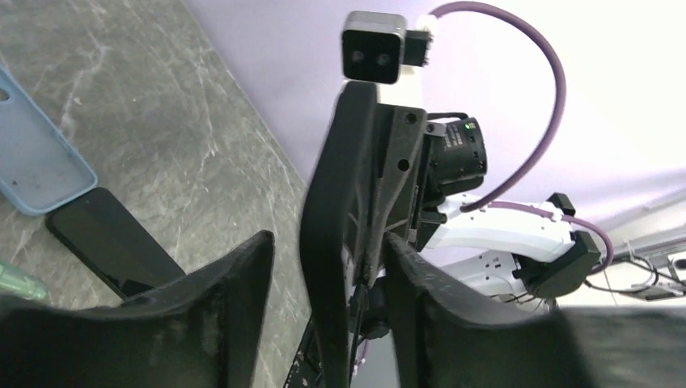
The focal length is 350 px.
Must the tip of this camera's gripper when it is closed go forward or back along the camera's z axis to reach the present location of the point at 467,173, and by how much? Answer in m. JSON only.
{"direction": "forward", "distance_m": 0.163}

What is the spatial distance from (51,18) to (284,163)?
16.77 inches

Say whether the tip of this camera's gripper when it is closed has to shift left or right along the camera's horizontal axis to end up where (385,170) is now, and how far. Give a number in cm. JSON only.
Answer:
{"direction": "right", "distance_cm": 3.3}

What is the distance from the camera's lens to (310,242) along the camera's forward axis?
81 mm

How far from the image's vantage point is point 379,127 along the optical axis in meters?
0.238

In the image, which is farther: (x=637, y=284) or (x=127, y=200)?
(x=637, y=284)

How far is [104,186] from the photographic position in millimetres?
389

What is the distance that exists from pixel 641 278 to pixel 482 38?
0.601m

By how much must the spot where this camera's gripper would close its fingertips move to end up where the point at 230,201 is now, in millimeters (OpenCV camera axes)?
(-172, -9, 405)

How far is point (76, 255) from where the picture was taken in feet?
1.102

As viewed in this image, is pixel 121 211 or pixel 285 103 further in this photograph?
pixel 285 103

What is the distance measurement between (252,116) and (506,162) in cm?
53.6

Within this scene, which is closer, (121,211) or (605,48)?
(121,211)

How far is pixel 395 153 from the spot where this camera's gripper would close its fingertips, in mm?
95

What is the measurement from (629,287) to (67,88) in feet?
3.423

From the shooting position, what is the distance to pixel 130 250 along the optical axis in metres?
0.377

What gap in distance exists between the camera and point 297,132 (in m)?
0.797

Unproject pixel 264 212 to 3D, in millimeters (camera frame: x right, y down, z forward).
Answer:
(-138, 28, 620)

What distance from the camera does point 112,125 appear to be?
42.7cm

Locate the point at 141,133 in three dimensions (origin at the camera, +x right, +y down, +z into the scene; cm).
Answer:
(-26.6, -8.3, 46.0)

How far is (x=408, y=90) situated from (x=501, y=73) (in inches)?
19.65

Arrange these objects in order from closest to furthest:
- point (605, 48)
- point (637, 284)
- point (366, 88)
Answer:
point (366, 88), point (605, 48), point (637, 284)

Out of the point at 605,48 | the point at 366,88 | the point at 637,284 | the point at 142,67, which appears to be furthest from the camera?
the point at 637,284

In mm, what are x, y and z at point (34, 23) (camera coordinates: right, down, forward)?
(-351, -196, 394)

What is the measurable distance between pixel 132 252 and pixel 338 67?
0.516 meters

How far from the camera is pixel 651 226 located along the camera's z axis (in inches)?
30.23

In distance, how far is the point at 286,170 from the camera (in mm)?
743
